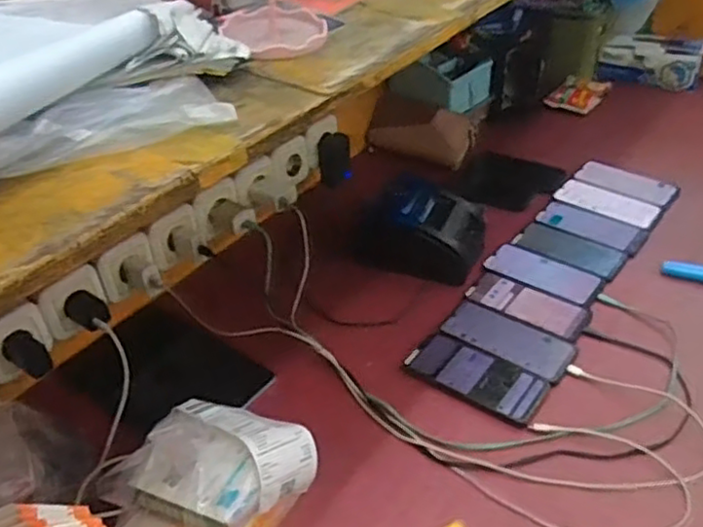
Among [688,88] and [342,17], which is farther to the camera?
[688,88]

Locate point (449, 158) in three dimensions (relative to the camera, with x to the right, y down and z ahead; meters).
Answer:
(0.188, -0.201, 1.293)

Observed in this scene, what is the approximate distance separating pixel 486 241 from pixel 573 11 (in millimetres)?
737

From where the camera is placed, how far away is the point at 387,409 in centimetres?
81.1

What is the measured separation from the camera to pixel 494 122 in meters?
1.412

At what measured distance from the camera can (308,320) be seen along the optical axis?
982 mm

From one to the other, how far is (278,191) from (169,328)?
28.6 centimetres

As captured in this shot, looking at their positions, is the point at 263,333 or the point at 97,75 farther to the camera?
the point at 263,333

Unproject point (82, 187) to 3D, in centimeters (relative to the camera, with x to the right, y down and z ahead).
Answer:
(-17.8, -5.1, 44.7)

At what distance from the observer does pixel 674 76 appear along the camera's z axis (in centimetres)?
146.5

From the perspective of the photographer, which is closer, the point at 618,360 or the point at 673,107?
the point at 618,360

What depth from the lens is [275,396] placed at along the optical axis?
0.842m

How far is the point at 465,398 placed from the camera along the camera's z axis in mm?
822

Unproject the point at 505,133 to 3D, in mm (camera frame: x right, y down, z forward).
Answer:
(324, -273, 1413)

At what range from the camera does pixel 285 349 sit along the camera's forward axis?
0.880 metres

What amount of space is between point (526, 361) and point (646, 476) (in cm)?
19.4

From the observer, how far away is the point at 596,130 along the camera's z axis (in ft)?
4.589

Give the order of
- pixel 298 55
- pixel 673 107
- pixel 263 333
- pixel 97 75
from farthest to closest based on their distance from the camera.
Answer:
pixel 673 107 > pixel 263 333 > pixel 298 55 > pixel 97 75

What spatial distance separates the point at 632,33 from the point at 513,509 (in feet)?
4.063

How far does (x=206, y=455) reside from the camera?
2.166 feet

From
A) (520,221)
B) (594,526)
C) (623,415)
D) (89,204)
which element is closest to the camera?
(89,204)

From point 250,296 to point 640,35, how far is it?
1111mm

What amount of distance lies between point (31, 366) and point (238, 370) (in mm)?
386
